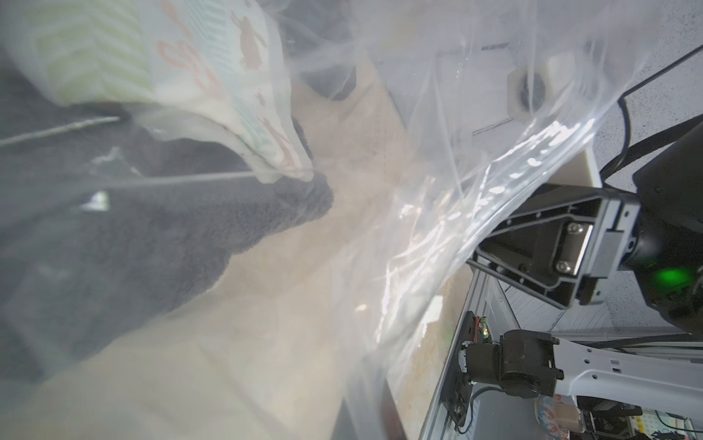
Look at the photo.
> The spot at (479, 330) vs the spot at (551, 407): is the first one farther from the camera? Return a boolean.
false
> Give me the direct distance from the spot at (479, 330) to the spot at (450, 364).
approximately 136 mm
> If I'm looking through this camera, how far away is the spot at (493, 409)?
approximately 515 mm
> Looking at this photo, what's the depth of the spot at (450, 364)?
approximately 443 mm
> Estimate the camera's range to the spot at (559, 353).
approximately 350 mm
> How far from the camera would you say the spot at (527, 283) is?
approximately 162 mm
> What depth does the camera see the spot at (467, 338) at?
approximately 493 mm
